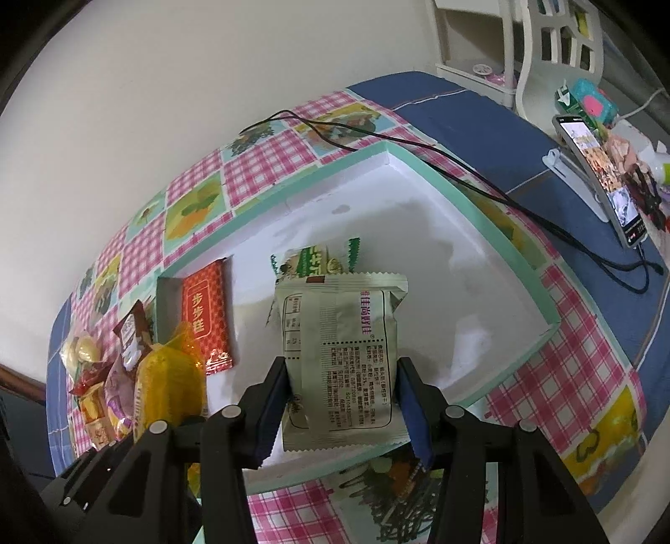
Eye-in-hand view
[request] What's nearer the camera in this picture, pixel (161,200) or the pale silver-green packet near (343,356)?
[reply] The pale silver-green packet near (343,356).
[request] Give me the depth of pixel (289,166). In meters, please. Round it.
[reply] 0.29 m.
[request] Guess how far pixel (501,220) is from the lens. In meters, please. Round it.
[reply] 0.19 m.
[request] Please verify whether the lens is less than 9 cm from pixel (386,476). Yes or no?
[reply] No.
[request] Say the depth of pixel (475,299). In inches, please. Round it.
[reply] 7 in.
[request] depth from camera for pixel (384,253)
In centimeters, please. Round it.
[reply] 21 cm.
